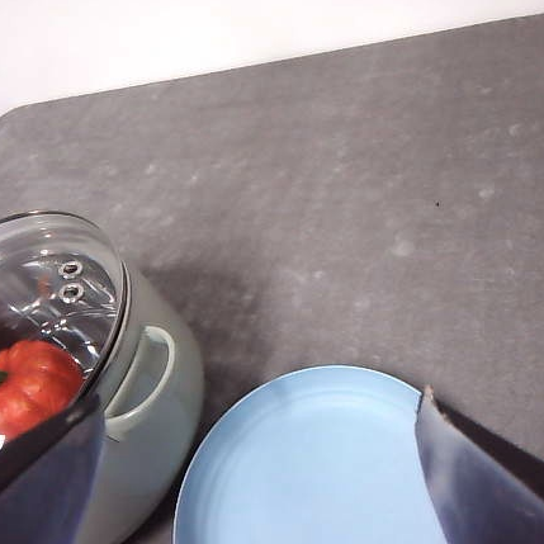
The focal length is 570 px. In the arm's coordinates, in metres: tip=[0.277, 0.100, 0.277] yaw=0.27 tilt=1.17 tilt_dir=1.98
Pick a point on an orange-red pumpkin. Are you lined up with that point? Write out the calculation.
Orange-red pumpkin: at (27, 384)
Where the gripper would land, going straight down: below the image
Error right in the image ≈ -0.225 m
Error up in the image ≈ 0.166 m
Image right, in the arm's axes = (cos(yaw), sin(yaw)) = (cos(0.27), sin(0.27)) = (0.964, 0.267)
Image up, in the arm's axes = (-sin(yaw), cos(yaw)) = (-0.267, 0.964)
Move = error right × image right + error up × image up = -0.225 × (0.964, 0.267) + 0.166 × (-0.267, 0.964) = (-0.261, 0.100) m
Goal = tip + move = (0.277, 0.100) + (-0.261, 0.100) = (0.016, 0.200) m
Distance to move = √((-0.261)² + 0.100²) = 0.280 m
Lined up (within 0.02 m)? 0.280 ≥ 0.02, so no
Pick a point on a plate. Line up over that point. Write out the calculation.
Plate: at (327, 478)
Where the gripper would land, going straight down: below the image
Error right in the image ≈ -0.034 m
Error up in the image ≈ 0.111 m
Image right, in the arm's axes = (cos(yaw), sin(yaw)) = (cos(0.27), sin(0.27)) = (0.964, 0.267)
Image up, in the arm's axes = (-sin(yaw), cos(yaw)) = (-0.267, 0.964)
Move = error right × image right + error up × image up = -0.034 × (0.964, 0.267) + 0.111 × (-0.267, 0.964) = (-0.062, 0.098) m
Goal = tip + move = (0.277, 0.100) + (-0.062, 0.098) = (0.215, 0.198) m
Distance to move = √((-0.062)² + 0.098²) = 0.116 m
Lined up already (within 0.02 m)? 0.116 ≥ 0.02, so no
